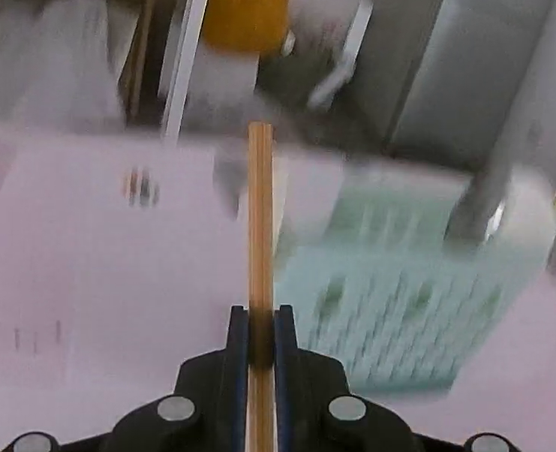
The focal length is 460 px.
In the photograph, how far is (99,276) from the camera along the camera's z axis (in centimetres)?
34.8

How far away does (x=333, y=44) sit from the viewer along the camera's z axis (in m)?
2.121

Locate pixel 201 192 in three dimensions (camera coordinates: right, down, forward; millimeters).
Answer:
(-81, -35, 482)

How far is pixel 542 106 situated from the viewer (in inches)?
72.03

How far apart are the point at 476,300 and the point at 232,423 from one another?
0.837ft

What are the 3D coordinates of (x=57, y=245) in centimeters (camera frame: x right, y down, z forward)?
(-18.7, 1.8, 36.1)

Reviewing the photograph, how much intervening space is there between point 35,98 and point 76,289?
47.35 inches

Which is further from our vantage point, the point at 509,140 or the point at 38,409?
the point at 509,140

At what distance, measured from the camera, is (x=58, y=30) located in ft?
4.007

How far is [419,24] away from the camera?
1.738 meters

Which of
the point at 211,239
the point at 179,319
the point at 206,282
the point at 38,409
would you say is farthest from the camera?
the point at 211,239

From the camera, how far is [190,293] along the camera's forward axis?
14.39 inches

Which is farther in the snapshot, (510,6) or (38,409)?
(510,6)

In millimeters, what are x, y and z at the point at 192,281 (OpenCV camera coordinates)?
(-71, 46, 376)

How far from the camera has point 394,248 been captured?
0.240 m

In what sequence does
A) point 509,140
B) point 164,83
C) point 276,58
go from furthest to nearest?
point 509,140 → point 276,58 → point 164,83

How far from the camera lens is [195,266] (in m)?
0.392

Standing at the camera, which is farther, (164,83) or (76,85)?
(164,83)

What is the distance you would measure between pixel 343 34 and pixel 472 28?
2.260 ft

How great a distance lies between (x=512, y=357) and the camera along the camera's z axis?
401 mm

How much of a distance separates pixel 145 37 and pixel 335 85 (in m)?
0.976

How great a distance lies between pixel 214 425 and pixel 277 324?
4.0 centimetres

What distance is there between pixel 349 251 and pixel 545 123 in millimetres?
2040
